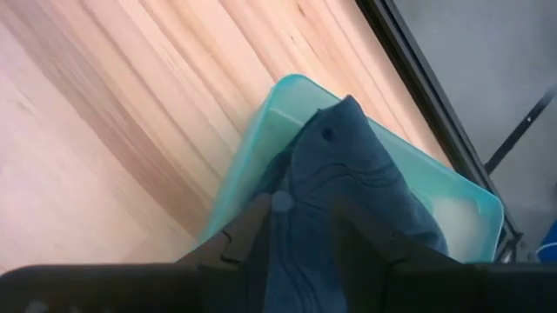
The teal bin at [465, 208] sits 29.6 centimeters from the camera.
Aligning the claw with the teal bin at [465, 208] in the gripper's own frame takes 18.8 centimeters to the right and 9.9 centimeters down.
